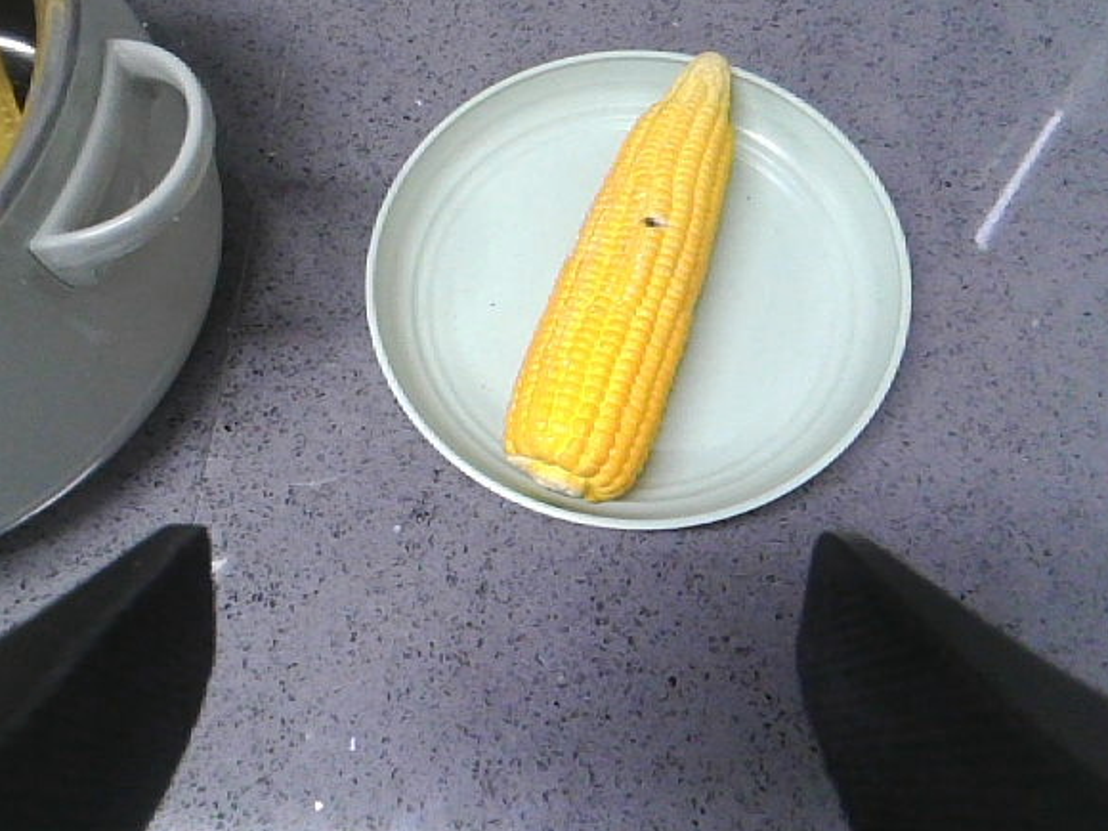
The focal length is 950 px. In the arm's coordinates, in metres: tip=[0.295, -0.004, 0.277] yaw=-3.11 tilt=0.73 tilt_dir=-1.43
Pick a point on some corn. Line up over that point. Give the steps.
Corn: pixel (596, 377)
Where the gripper would land: (561, 674)
Offset right in the picture ≈ 0.012 m
Offset up in the picture ≈ 0.090 m
Picture right, in the arm's axes = (cos(yaw), sin(yaw)) = (cos(-3.11), sin(-3.11)) = (-1.000, -0.032)
Picture up, in the arm's axes = (-sin(yaw), cos(yaw)) = (0.032, -1.000)
Move = offset right × picture right + offset up × picture up = 0.012 × (-1.000, -0.032) + 0.090 × (0.032, -1.000) = (-0.009, -0.090) m
Goal = tip + move = (0.295, -0.004) + (-0.009, -0.090) = (0.286, -0.094) m
Length of the move = √((-0.009)² + (-0.090)²) = 0.090 m
Lined up already (within 0.02 m)? 0.090 ≥ 0.02, so no
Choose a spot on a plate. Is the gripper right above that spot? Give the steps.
Plate: pixel (795, 348)
Where the gripper would land: (561, 674)
Offset right in the picture ≈ 0.086 m
Offset up in the picture ≈ 0.115 m
Picture right, in the arm's axes = (cos(yaw), sin(yaw)) = (cos(-3.11), sin(-3.11)) = (-1.000, -0.032)
Picture up, in the arm's axes = (-sin(yaw), cos(yaw)) = (0.032, -1.000)
Move = offset right × picture right + offset up × picture up = 0.086 × (-1.000, -0.032) + 0.115 × (0.032, -1.000) = (-0.082, -0.118) m
Goal = tip + move = (0.295, -0.004) + (-0.082, -0.118) = (0.213, -0.122) m
Length of the move = √((-0.082)² + (-0.118)²) = 0.144 m
Lined up (within 0.02 m)? 0.144 ≥ 0.02, so no
